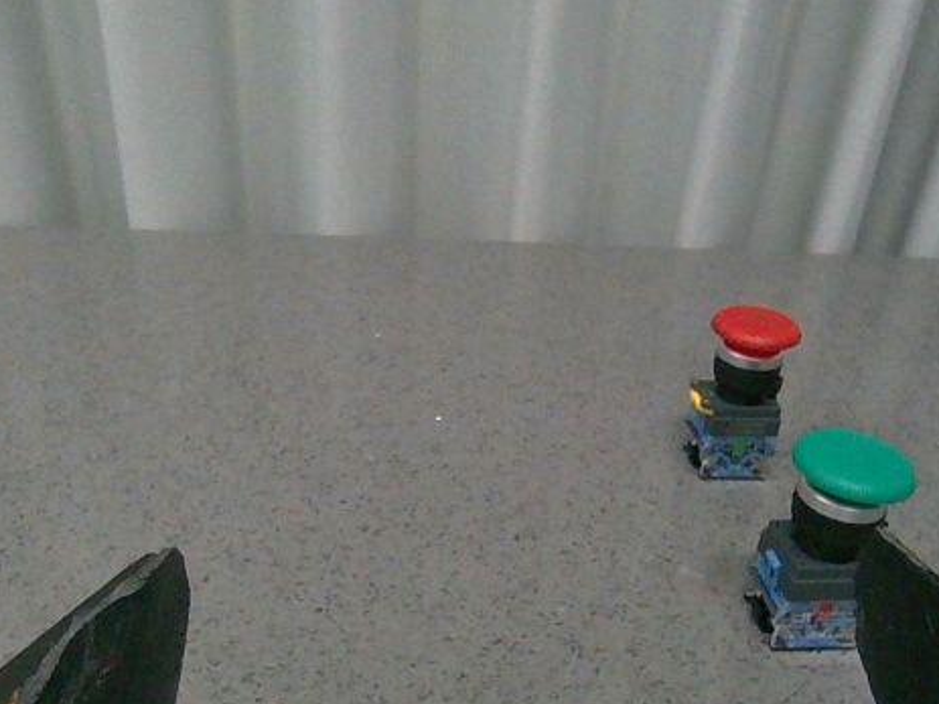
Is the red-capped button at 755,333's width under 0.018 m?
no
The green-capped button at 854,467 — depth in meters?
0.261 m
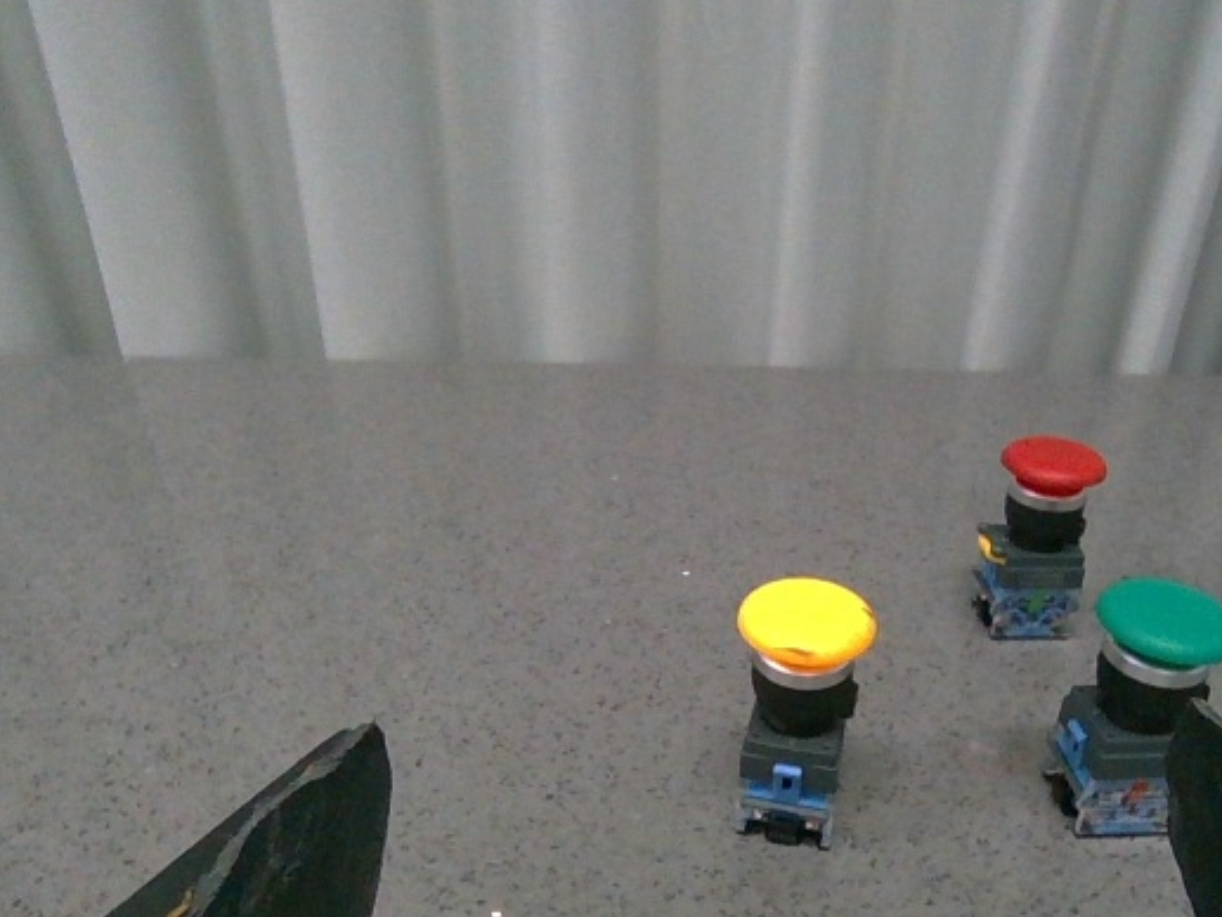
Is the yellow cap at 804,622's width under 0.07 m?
yes
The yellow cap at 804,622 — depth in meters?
0.259 m
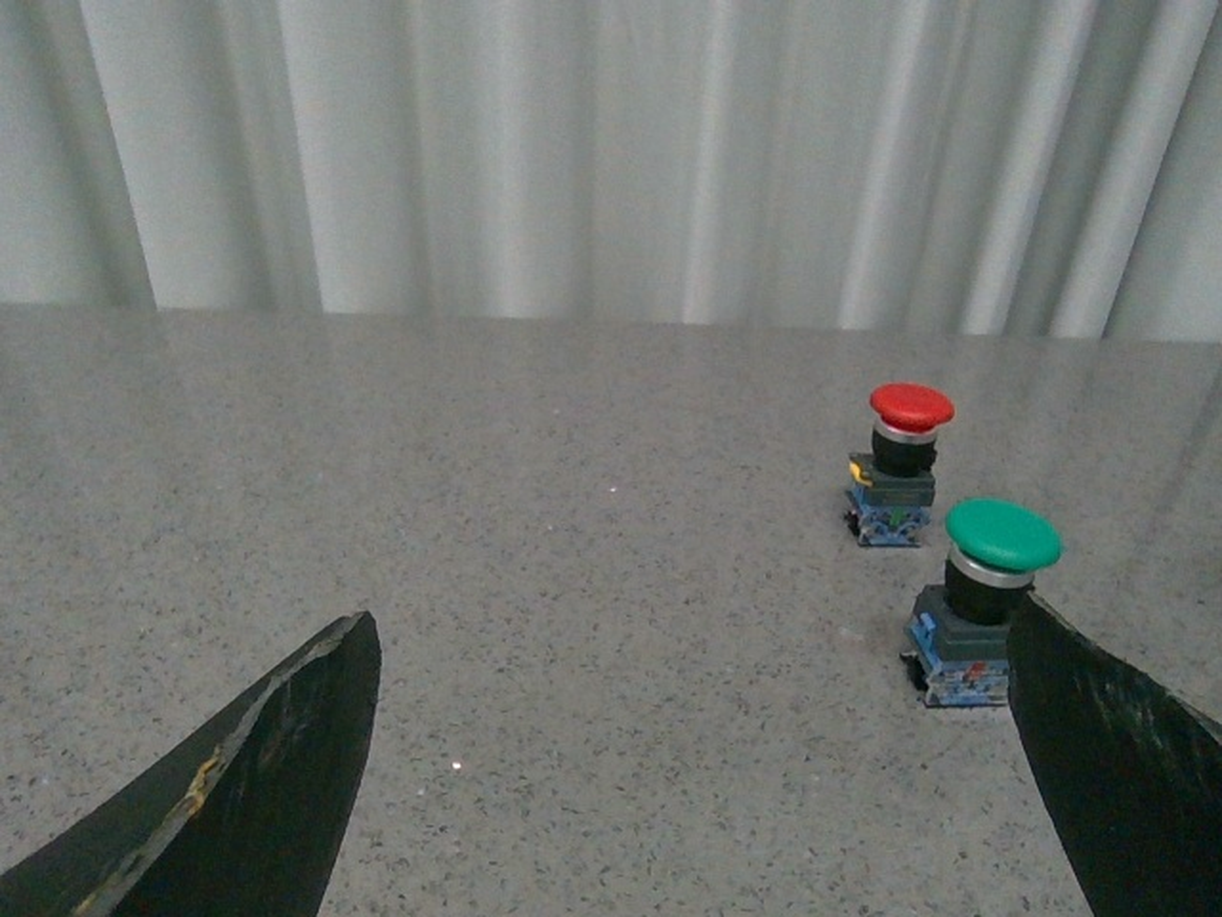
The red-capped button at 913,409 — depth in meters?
0.351 m
